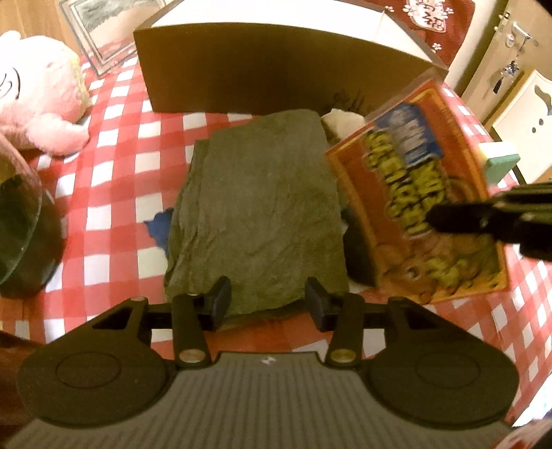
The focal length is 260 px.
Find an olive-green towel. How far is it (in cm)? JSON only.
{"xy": [255, 217], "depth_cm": 19.5}
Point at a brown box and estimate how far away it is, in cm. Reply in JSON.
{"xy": [250, 56], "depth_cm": 22.3}
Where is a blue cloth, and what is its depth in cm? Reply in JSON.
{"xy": [158, 226], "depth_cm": 21.8}
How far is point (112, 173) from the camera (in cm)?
24.0
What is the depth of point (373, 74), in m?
0.226
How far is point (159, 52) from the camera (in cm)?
21.2
